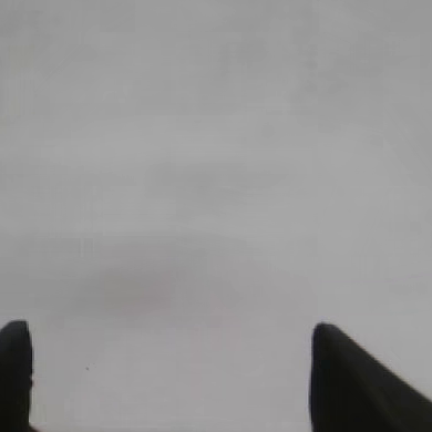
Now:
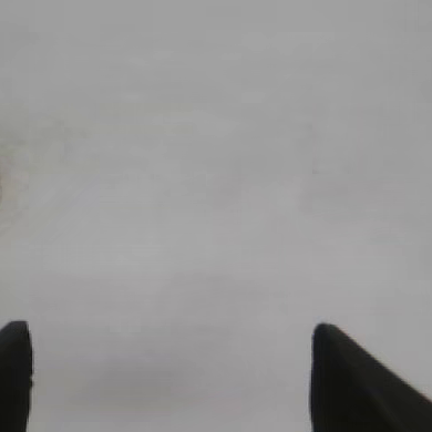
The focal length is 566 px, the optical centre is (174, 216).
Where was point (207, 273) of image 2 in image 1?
[193, 174]
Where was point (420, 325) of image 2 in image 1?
[409, 222]
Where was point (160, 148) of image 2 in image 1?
[139, 36]
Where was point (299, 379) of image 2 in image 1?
[287, 280]
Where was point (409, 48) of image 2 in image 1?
out of view
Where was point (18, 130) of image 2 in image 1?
out of view
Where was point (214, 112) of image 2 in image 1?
out of view
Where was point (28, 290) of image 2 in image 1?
[6, 196]
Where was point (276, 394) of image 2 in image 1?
[263, 296]
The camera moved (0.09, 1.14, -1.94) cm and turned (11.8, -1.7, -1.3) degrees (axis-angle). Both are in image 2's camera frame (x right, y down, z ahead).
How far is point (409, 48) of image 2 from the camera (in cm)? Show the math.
Same point in image 1: out of view, so can't triangulate
Depth ≈ 57.2 cm
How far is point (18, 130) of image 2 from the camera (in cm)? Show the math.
Same point in image 1: out of view, so can't triangulate
Depth ≈ 51.9 cm
